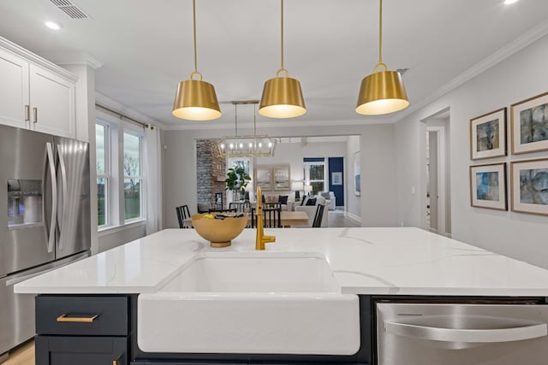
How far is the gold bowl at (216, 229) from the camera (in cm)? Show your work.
Endpoints: (192, 224), (247, 224)
Actual size ≈ 28.1 cm
Apparent size = 247 - 192 = 55 px
Focal length ≈ 300 px
Distance = focal length × actual size / apparent size = 300 × 28.1 / 55 = 153.3 cm
